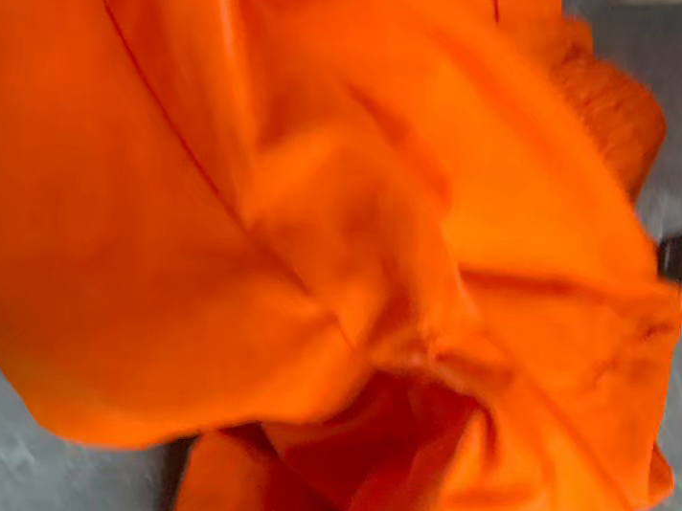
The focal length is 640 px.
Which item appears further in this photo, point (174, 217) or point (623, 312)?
point (623, 312)

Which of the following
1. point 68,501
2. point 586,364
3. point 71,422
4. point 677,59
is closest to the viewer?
point 71,422

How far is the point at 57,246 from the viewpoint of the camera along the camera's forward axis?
16.8 cm

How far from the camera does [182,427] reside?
169 millimetres

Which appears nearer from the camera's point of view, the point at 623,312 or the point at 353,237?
the point at 353,237

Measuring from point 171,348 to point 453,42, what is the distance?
0.124m

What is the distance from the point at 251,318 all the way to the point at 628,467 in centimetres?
13.3

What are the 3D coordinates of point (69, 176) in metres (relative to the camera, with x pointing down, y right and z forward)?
(-0.020, -0.075, 0.171)

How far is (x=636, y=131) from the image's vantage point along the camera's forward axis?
0.908 ft

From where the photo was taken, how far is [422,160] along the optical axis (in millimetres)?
203

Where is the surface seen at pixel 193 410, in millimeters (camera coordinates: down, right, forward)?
(38, -40, 168)

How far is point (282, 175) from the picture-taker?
0.591ft

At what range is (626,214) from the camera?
0.236 m

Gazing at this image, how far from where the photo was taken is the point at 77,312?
16.6cm

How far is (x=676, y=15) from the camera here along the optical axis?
1.326 ft

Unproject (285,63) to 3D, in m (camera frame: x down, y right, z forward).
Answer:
(-0.052, -0.017, 0.187)

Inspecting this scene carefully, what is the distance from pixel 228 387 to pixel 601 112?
0.189 m

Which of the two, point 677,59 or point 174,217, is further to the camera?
point 677,59

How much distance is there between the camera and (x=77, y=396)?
6.41 inches

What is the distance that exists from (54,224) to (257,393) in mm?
69

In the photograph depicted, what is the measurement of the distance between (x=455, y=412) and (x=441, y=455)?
0.011m

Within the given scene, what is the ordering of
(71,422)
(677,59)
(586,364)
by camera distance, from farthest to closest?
(677,59), (586,364), (71,422)

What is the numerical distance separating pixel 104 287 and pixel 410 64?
11.0cm
